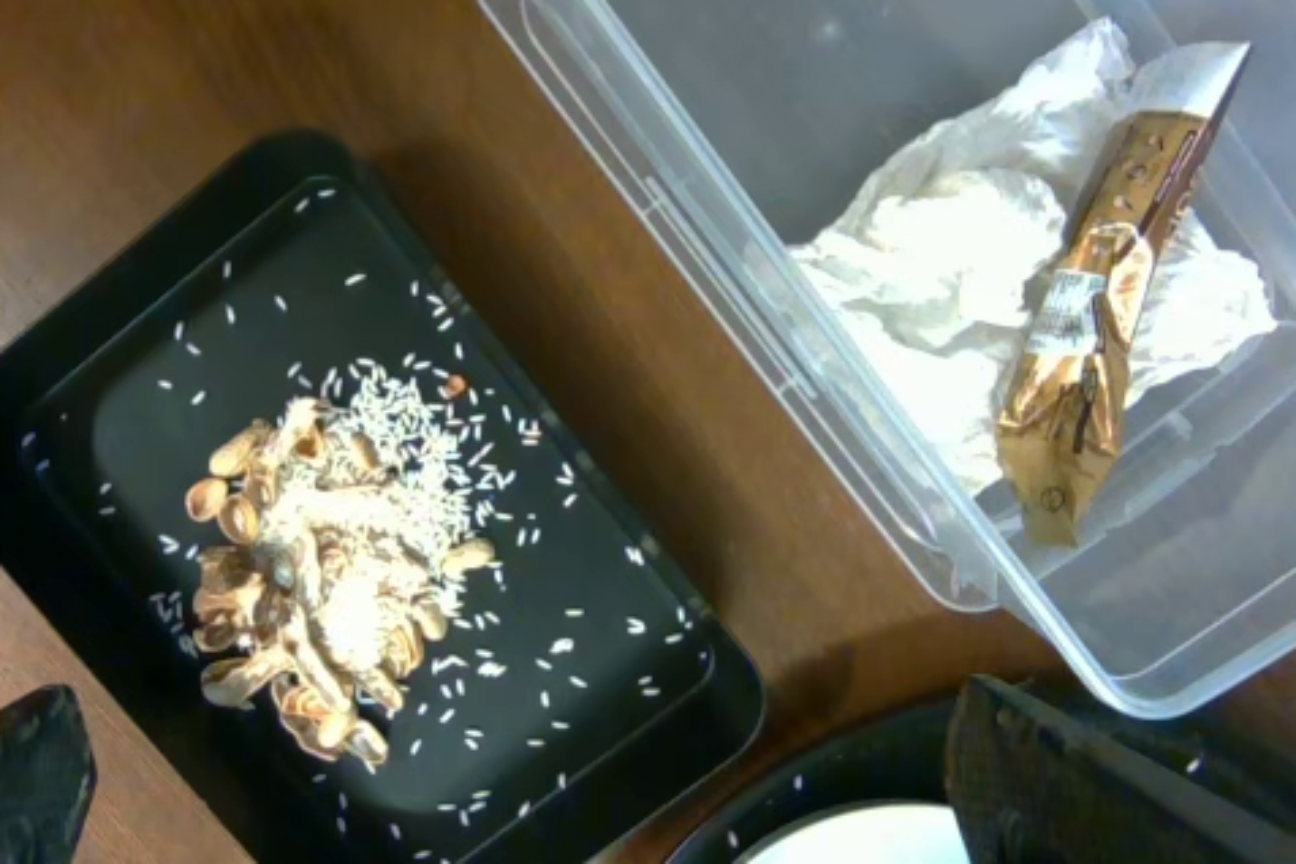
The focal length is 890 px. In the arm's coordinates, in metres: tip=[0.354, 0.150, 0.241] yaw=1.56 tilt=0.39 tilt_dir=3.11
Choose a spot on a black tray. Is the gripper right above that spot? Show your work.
Black tray: at (74, 438)
Going straight down, the gripper lands at: (518, 462)
Error right in the picture ≈ -0.171 m
Error up in the picture ≈ 0.007 m
Picture right, in the arm's axes = (cos(yaw), sin(yaw)) = (cos(1.56), sin(1.56)) = (0.011, 1.000)
Picture up, in the arm's axes = (-sin(yaw), cos(yaw)) = (-1.000, 0.011)
Move = error right · picture right + error up · picture up = -0.171 · (0.011, 1.000) + 0.007 · (-1.000, 0.011) = (-0.009, -0.171) m
Goal = tip + move = (0.354, 0.150) + (-0.009, -0.171) = (0.345, -0.021) m
Distance to move = √((-0.009)² + (-0.171)²) = 0.171 m
Lined up (within 0.02 m)? 0.171 ≥ 0.02, so no
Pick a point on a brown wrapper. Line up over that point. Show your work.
Brown wrapper: at (1058, 427)
Going straight down, the gripper lands at: (518, 462)
Error right in the picture ≈ 0.185 m
Error up in the picture ≈ 0.018 m
Picture right, in the arm's axes = (cos(yaw), sin(yaw)) = (cos(1.56), sin(1.56)) = (0.011, 1.000)
Picture up, in the arm's axes = (-sin(yaw), cos(yaw)) = (-1.000, 0.011)
Move = error right · picture right + error up · picture up = 0.185 · (0.011, 1.000) + 0.018 · (-1.000, 0.011) = (-0.016, 0.185) m
Goal = tip + move = (0.354, 0.150) + (-0.016, 0.185) = (0.338, 0.335) m
Distance to move = √((-0.016)² + 0.185²) = 0.186 m
Already lined up (within 0.02 m)? 0.186 ≥ 0.02, so no
